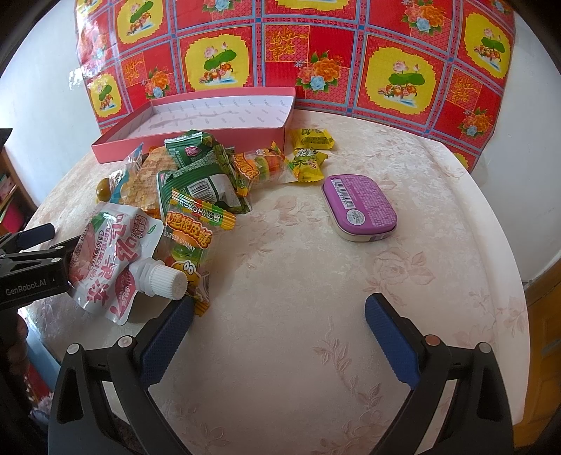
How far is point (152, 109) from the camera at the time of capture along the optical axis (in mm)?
311

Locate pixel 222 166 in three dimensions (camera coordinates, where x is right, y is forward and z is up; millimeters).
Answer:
(-43, 149, 50)

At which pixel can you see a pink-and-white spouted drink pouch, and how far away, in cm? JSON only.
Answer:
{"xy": [116, 263], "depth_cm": 9.2}

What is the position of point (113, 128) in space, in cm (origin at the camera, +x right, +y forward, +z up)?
(-26.8, 23.3, 17.0)

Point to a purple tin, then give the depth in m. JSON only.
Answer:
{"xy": [361, 207], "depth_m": 0.138}

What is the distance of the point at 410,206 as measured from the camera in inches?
6.38

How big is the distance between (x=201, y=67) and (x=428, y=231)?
392mm

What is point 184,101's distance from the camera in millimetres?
305

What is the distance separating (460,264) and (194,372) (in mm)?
194

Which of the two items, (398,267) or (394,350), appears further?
(398,267)

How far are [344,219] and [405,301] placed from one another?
0.217 ft

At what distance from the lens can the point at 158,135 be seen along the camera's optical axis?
0.19m

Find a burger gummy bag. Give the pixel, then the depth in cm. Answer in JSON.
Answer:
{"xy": [189, 238], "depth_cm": 10.7}

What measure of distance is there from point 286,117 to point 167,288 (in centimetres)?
19.0

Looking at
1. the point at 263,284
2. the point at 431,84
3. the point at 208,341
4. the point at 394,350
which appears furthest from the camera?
the point at 431,84

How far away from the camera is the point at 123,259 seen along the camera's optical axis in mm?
94

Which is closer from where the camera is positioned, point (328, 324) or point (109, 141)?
point (328, 324)

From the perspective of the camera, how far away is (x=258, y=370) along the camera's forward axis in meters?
0.09

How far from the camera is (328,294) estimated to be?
11.8 centimetres

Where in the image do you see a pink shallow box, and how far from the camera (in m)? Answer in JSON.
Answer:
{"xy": [234, 138], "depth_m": 0.190}

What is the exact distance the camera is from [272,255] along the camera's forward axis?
13.4 centimetres
